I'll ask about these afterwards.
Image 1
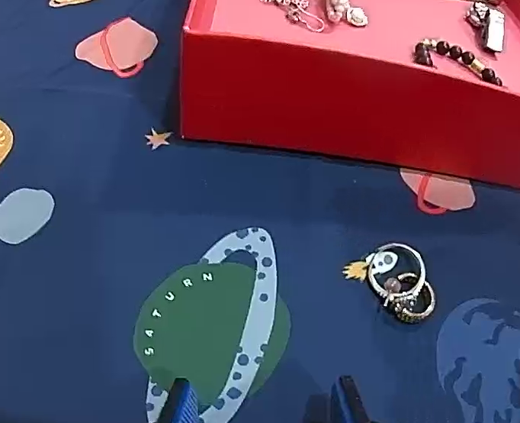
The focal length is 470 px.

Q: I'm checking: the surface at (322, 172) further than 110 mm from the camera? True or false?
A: True
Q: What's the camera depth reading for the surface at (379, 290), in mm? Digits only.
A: 151
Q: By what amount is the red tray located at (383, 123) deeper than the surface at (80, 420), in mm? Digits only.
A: 52
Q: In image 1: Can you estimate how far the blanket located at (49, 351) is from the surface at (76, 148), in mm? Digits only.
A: 82
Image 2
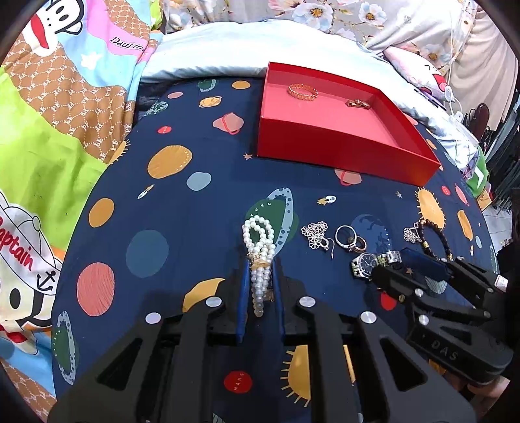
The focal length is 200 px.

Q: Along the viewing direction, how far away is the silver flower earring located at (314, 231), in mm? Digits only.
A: 167
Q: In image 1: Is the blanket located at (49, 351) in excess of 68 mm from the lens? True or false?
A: True
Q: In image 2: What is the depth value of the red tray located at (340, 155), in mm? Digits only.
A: 195
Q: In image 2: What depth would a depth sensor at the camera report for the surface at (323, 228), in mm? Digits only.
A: 170
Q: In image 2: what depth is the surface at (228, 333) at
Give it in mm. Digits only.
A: 65
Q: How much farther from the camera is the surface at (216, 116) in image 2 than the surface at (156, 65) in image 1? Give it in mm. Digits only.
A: 43
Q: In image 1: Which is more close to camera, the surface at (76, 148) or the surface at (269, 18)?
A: surface at (76, 148)
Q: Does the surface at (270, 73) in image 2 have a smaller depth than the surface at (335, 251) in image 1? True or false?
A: False
